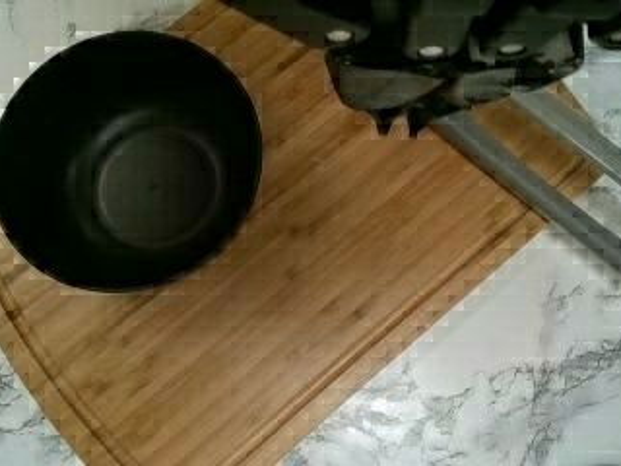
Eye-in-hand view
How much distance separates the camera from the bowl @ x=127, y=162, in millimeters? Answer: I'd estimate 430 mm.
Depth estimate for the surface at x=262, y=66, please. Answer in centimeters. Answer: Looks like 44.7 cm.
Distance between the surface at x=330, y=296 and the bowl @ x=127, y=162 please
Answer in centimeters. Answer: Approximately 17.6 cm.
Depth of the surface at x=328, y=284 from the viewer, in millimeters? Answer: I'd estimate 411 mm.
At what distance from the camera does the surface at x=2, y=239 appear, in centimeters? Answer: The camera is 42.3 cm from the surface at x=2, y=239.
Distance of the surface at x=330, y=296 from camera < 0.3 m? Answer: Nope.
